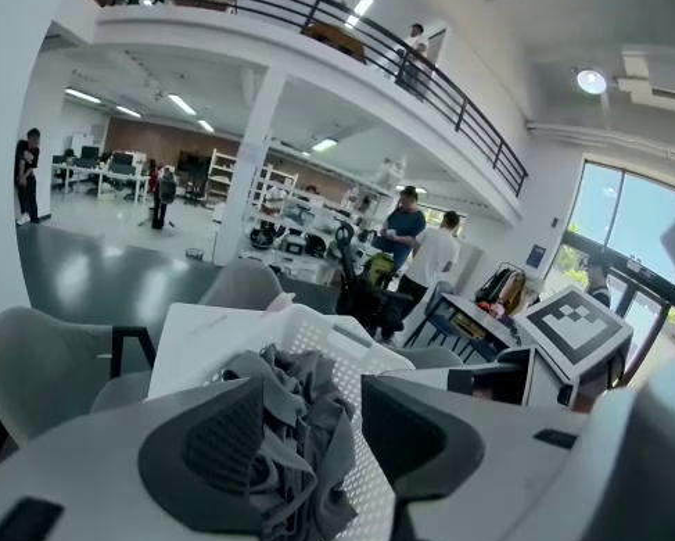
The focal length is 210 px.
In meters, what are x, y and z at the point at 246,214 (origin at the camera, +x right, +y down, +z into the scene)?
(-1.051, -0.659, 2.243)

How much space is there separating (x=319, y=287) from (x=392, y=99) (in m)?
2.707

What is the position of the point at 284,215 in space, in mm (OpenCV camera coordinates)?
(-645, -683, 2491)

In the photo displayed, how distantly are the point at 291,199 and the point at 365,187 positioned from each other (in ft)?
3.386

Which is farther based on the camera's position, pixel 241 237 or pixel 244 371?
pixel 241 237

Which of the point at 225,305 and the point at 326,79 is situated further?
the point at 326,79

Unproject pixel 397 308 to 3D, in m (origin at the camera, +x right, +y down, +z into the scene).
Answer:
(0.516, 0.327, 1.776)

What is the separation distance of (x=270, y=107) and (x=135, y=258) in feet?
7.682

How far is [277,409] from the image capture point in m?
0.204

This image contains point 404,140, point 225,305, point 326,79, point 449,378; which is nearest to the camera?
point 449,378

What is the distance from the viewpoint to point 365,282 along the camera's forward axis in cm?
188.3

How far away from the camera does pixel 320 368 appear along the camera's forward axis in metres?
0.346

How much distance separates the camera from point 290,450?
0.600 ft

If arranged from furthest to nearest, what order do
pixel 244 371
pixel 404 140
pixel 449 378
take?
pixel 404 140 → pixel 244 371 → pixel 449 378

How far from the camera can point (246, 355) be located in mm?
228

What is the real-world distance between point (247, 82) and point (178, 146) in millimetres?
3344

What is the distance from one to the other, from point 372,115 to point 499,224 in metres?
3.970

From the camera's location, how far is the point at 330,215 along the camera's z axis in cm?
268.7

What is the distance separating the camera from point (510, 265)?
391.4cm

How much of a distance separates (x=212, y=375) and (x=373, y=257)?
232.8cm

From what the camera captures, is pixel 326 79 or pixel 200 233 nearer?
pixel 326 79

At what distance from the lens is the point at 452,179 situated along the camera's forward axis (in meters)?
3.488

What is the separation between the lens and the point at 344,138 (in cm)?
332.2
